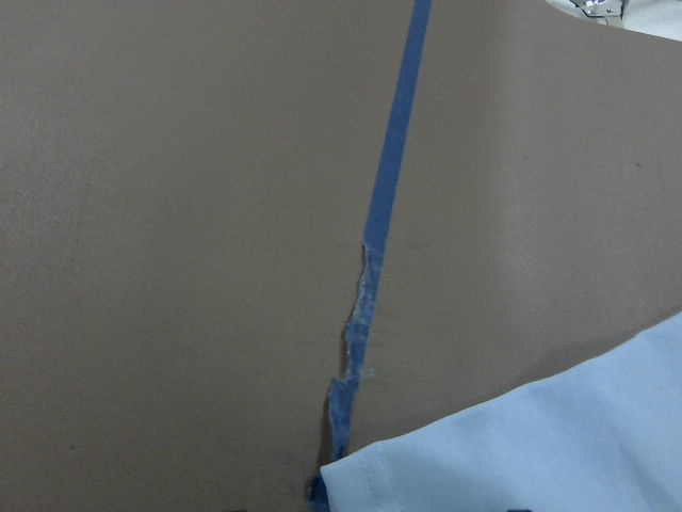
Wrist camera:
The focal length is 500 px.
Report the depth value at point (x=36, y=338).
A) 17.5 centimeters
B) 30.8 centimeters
A) 17.5 centimeters
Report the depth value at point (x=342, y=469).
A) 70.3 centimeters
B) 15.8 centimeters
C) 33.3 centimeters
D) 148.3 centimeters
B) 15.8 centimeters
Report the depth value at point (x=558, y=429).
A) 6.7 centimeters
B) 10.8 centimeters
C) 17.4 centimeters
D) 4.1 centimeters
C) 17.4 centimeters
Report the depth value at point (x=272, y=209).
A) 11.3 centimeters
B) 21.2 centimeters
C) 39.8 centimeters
B) 21.2 centimeters
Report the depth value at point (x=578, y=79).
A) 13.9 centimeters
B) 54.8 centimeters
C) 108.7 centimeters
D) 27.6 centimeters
D) 27.6 centimeters
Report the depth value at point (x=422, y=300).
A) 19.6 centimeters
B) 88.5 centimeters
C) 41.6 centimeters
A) 19.6 centimeters
